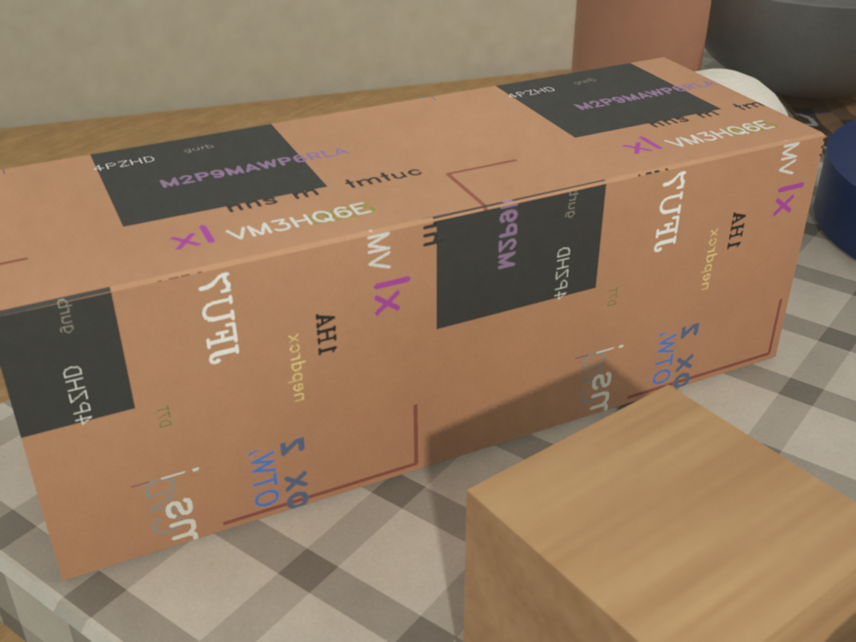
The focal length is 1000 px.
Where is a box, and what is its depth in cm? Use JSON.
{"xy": [381, 291], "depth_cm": 22.4}
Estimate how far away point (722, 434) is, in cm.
18.8
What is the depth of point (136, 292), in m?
0.198
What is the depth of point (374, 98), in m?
2.914
